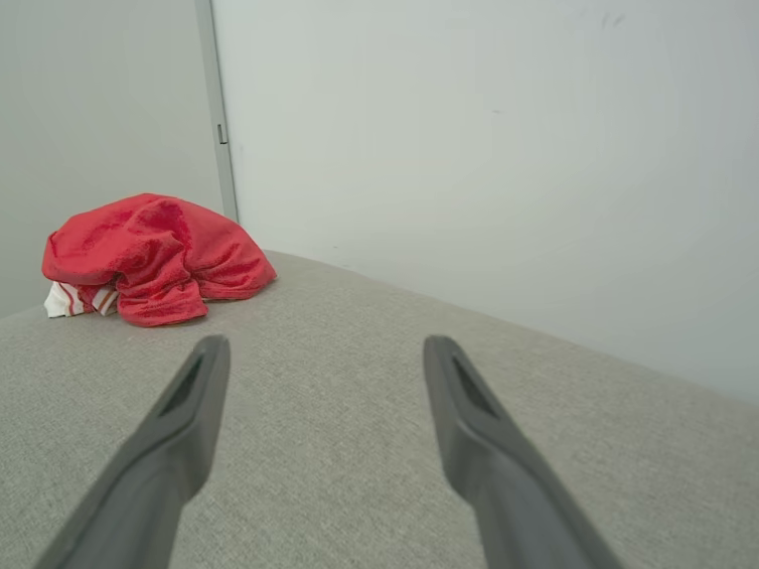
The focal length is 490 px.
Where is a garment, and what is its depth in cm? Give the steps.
Position in the image: (149, 255)
Endpoints: (42, 268), (261, 250)
Apparent size = √((261 - 42)² + (268 - 250)²) = 220 px
Physical size ≈ 20.2 cm
Distance = focal length · physical size / apparent size = 490 · 20.2 / 220 = 45.0 cm
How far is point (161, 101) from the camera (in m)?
0.830
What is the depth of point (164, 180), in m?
0.874
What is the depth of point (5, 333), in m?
0.452
